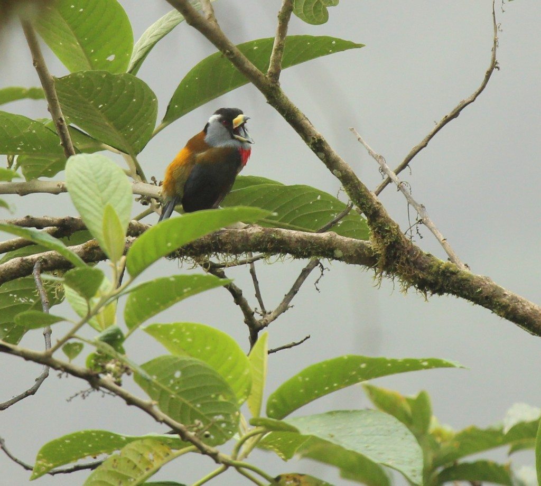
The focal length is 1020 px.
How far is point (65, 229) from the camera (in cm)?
128.2
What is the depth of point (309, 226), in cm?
136.4
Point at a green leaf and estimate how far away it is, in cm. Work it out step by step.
Location: (229, 75)
Opposite edges: (167, 106), (362, 45)
Size in the image = √((362 − 167)² + (106 − 45)²) = 204 px
True size ≈ 26.8 cm
Distance from the camera = focal length × true size / size in the image = 1020 × 26.8 / 204 = 134.0 cm
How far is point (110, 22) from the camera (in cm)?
134.2
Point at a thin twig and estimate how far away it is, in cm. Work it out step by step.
Location: (412, 202)
Opposite edges: (354, 128), (465, 269)
Size in the image = √((465 − 354)² + (269 − 128)²) = 179 px
True size ≈ 22.3 cm
Distance from the camera = focal length × true size / size in the image = 1020 × 22.3 / 179 = 127.1 cm
